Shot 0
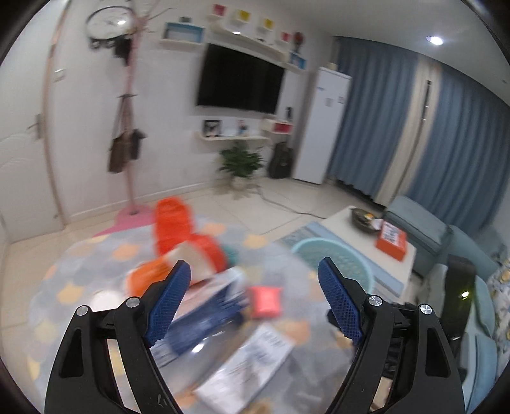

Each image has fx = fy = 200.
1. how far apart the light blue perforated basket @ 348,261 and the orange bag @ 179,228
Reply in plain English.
Close to 53.6 centimeters.
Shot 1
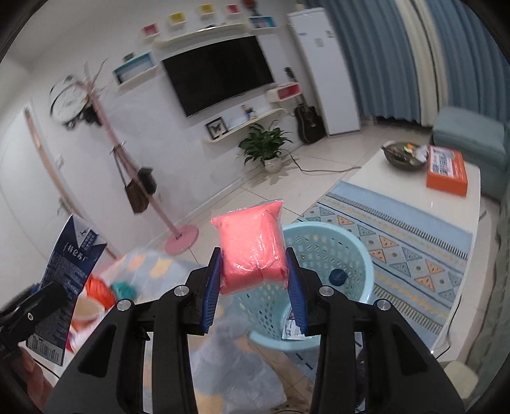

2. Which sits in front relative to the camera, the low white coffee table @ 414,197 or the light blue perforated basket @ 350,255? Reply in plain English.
I'd say the light blue perforated basket.
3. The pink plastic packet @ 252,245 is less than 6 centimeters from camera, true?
no
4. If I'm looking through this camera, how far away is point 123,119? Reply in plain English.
That's 129.3 centimeters.
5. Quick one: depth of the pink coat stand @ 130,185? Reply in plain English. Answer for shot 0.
Its depth is about 134.1 centimeters.
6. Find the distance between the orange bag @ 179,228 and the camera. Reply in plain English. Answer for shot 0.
Depth: 29.2 centimeters.
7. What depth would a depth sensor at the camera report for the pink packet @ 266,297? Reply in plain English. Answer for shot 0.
27.7 centimeters from the camera.
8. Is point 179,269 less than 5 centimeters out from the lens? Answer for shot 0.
no
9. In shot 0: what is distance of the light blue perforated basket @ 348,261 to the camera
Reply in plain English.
It's 58.5 centimeters away.
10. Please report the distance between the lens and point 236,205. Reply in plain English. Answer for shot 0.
Roughly 197.3 centimeters from the viewpoint.
